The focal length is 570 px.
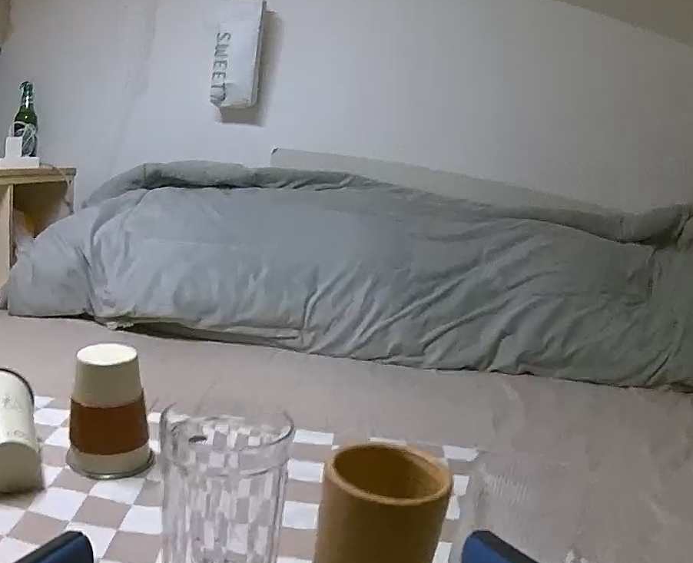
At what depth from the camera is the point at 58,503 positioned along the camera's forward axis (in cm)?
39.3

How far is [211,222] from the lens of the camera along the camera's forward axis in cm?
124.6

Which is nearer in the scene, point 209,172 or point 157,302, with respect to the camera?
point 157,302

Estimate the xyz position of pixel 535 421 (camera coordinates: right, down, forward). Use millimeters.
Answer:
(324, 223, 911)

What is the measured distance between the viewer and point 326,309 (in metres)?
1.156

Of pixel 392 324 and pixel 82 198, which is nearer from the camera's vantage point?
pixel 392 324

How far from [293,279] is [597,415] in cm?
65.4

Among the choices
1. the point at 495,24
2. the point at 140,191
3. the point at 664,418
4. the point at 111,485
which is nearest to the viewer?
the point at 111,485

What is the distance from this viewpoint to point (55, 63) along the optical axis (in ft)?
4.735

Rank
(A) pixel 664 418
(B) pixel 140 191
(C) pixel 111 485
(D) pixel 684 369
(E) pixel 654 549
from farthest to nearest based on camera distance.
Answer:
(B) pixel 140 191 → (D) pixel 684 369 → (A) pixel 664 418 → (E) pixel 654 549 → (C) pixel 111 485

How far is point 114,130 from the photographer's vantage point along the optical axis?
1.481 metres

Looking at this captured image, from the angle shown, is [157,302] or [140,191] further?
[140,191]

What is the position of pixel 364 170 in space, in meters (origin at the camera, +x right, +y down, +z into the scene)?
(0.051, -0.294, 1.502)

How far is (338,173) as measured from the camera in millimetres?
1471

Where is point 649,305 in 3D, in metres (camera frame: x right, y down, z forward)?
(0.745, 0.026, 1.271)

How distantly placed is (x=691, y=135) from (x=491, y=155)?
2.242 ft

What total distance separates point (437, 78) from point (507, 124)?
0.224 m

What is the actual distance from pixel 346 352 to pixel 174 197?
0.554 metres

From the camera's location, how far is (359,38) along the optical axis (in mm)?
1461

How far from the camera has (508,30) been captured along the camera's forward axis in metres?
1.460

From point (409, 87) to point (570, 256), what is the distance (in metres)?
0.603

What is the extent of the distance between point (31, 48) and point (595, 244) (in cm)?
166.8

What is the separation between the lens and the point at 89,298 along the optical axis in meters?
1.117
